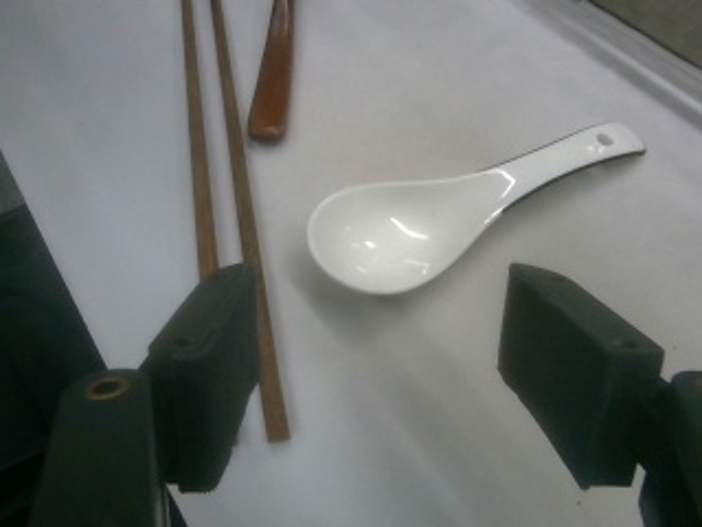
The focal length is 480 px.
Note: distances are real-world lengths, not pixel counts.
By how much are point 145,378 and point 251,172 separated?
0.447 ft

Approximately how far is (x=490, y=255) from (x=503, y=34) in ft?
0.366

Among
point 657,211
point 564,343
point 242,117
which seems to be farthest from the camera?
point 242,117

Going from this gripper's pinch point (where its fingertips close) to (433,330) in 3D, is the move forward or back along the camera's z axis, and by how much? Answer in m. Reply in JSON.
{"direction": "forward", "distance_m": 0.050}

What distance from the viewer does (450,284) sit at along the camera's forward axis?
16.8cm

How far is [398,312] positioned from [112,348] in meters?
0.101

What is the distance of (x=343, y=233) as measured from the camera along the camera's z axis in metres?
0.158

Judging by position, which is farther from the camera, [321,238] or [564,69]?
[564,69]

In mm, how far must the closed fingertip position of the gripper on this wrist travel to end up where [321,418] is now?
60

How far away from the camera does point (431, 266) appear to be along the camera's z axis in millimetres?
158

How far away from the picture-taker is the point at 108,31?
231 mm

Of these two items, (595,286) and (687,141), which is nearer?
(595,286)

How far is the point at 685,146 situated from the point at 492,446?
0.456 feet

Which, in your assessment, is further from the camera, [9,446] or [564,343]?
[9,446]

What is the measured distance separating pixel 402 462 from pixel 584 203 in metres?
0.114

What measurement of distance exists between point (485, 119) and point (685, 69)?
0.087m

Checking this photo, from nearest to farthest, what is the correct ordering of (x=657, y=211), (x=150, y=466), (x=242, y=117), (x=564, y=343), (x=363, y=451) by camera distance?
(x=150, y=466) < (x=564, y=343) < (x=363, y=451) < (x=657, y=211) < (x=242, y=117)

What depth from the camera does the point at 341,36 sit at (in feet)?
0.724

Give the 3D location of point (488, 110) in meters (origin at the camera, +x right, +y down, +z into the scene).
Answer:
(0.057, -0.063, 0.199)

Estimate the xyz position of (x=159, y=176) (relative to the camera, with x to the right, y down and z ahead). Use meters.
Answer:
(-0.079, -0.036, 0.194)

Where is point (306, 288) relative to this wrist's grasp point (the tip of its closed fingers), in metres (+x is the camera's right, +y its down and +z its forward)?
(-0.022, 0.002, 0.058)

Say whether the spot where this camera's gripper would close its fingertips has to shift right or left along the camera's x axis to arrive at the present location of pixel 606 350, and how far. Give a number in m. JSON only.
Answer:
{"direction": "right", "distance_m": 0.031}

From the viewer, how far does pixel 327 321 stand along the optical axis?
165mm

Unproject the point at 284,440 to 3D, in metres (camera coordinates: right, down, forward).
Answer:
(-0.021, 0.055, 0.148)

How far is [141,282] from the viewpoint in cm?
17.5

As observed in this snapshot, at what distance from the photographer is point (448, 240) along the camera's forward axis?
163 millimetres

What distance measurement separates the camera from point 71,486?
0.166ft
